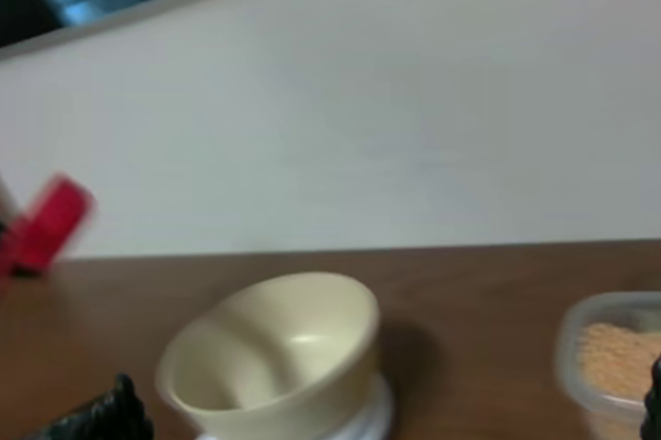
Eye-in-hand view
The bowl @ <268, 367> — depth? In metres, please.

0.445 metres

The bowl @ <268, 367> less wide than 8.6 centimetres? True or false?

false

